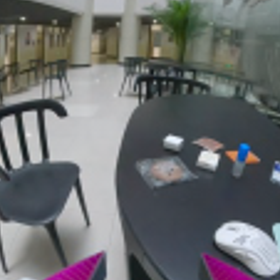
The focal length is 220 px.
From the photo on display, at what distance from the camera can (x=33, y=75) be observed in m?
6.077

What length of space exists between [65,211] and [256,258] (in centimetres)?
142.9

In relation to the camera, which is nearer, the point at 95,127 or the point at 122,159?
the point at 122,159

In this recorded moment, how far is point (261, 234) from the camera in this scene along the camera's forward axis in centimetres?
27.5

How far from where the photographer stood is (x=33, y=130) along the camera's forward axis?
2.814 metres

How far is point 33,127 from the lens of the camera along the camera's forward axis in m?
2.894

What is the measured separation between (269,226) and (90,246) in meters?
1.110

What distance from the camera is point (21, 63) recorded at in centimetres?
578.6

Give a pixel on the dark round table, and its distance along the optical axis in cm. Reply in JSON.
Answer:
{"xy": [186, 192], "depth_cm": 42.9}

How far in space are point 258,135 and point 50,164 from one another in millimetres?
971

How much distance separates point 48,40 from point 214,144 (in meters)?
7.938

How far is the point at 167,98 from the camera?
1191mm

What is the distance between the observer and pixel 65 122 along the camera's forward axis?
10.045ft

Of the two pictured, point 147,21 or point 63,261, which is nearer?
point 63,261

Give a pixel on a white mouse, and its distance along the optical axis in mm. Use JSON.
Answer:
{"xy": [248, 246], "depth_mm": 257}

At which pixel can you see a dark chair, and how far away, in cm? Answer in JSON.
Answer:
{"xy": [21, 169], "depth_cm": 99.2}

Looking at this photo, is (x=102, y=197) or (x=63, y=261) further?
(x=102, y=197)

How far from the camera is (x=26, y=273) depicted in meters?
0.930

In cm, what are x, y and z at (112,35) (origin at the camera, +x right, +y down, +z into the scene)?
(-105.5, -396.2, 745.7)

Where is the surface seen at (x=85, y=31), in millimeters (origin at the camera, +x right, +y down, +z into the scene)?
(-1974, -4000, 6926)
